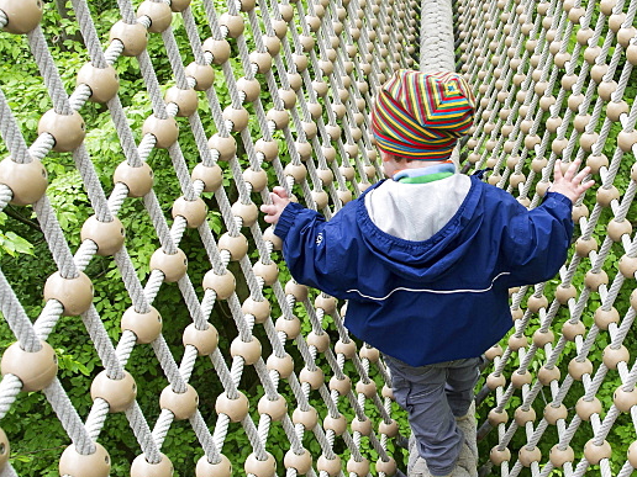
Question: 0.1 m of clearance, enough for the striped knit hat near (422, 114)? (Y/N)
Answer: N.

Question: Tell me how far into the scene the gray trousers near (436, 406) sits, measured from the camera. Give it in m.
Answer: 2.1 m.

